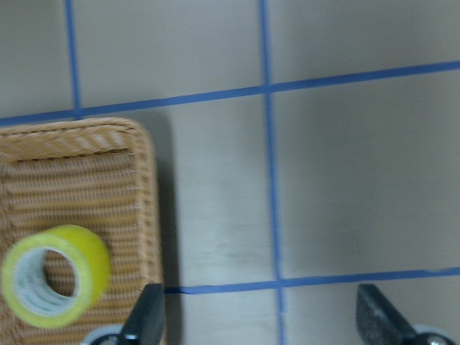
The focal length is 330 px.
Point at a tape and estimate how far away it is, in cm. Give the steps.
Location: (34, 302)
Endpoints: (41, 232), (72, 322)
Size in the image = √((72 - 41)² + (322 - 232)²) = 95 px
Real size ≈ 11.0 cm
Depth = focal length × real size / size in the image = 330 × 11.0 / 95 = 38.2 cm
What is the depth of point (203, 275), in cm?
42.5
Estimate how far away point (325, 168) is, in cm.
40.3
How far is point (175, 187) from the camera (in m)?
0.421
